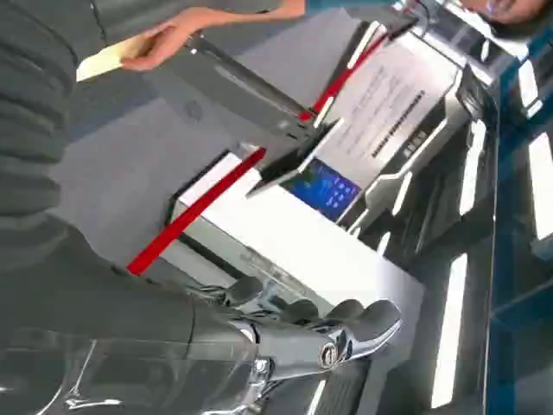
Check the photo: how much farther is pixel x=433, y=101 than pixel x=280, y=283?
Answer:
2.50 m
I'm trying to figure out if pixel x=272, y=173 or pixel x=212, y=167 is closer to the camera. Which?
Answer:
Pixel x=272, y=173
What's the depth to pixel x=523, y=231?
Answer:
2.76 m
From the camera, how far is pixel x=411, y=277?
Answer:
3.88 m
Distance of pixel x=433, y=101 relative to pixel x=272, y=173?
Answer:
5.51 m
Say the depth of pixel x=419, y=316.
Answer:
3.54 m
